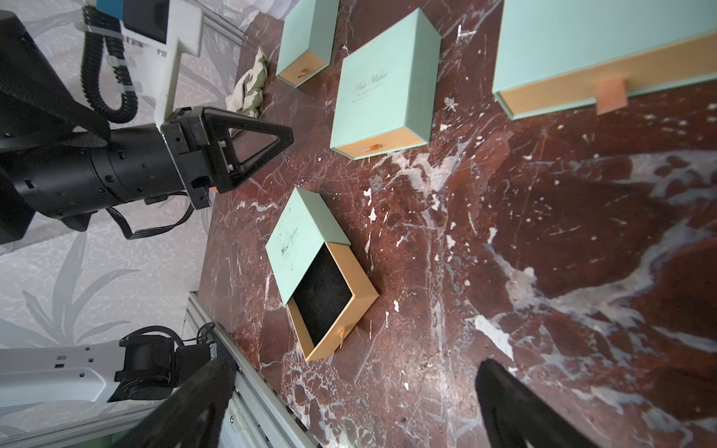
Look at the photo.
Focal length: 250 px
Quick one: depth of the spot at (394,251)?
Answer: about 0.221 m
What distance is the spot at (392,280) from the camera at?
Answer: about 0.218 m
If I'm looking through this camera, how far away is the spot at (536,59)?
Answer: about 0.130 m
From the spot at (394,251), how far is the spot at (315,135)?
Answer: about 0.206 m
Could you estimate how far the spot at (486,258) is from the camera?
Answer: about 0.167 m
